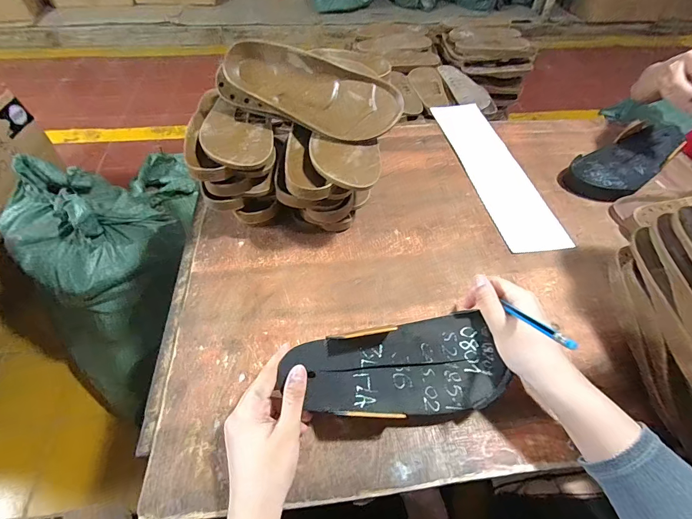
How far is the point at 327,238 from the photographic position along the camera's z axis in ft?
1.736

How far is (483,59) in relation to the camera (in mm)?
1223

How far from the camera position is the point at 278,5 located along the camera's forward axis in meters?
2.327

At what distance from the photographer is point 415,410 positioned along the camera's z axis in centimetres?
35.4

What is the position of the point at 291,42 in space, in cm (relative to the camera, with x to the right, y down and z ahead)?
(-33.9, -135.6, 222.7)

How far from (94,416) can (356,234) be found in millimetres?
964

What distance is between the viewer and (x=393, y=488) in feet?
1.122

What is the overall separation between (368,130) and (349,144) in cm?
3.0

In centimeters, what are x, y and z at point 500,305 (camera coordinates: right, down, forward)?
(15.5, 4.6, 35.9)

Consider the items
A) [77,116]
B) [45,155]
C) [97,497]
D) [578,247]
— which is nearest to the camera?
[578,247]

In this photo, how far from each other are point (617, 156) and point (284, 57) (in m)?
0.595

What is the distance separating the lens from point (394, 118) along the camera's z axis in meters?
0.469

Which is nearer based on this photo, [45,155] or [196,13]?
[45,155]

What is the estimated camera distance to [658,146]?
63.4 centimetres

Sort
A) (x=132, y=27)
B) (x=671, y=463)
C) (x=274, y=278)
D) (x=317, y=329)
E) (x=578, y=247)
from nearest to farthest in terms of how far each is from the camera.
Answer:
1. (x=671, y=463)
2. (x=317, y=329)
3. (x=274, y=278)
4. (x=578, y=247)
5. (x=132, y=27)

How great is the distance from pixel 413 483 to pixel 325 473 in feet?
0.281

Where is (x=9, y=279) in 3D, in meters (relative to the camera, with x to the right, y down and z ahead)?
(-0.977, 0.059, 1.038)

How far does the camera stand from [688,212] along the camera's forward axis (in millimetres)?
395

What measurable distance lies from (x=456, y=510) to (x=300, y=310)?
61.6 cm

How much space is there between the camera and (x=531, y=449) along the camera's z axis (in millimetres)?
365

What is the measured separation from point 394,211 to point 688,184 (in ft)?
1.750

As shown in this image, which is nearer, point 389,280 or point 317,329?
point 317,329

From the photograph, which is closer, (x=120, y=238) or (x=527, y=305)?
(x=527, y=305)
